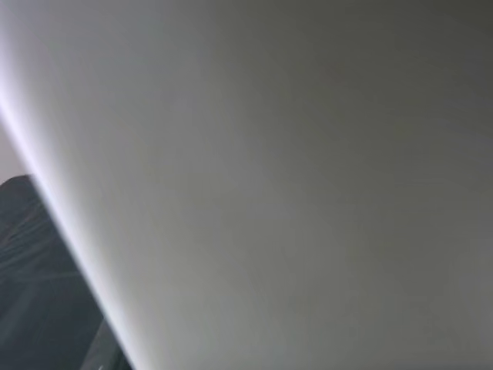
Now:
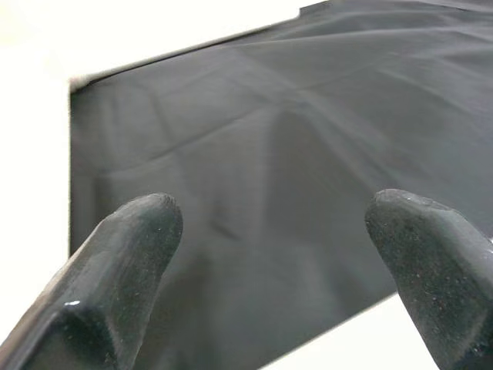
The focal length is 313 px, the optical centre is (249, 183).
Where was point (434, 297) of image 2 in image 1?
on the gripper
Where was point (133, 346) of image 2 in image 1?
on the gripper
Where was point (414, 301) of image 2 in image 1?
on the gripper
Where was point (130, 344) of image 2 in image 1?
on the gripper
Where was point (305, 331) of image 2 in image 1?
out of view
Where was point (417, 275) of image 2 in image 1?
on the gripper
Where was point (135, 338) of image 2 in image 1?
on the gripper
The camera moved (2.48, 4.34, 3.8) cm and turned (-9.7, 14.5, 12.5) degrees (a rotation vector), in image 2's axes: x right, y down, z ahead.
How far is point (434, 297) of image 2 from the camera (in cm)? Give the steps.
Match in image 1: it moves with the camera, so can't triangulate
Depth ≈ 6.8 cm
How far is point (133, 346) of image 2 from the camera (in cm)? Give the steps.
Match in image 1: it moves with the camera, so can't triangulate
Depth ≈ 6.8 cm
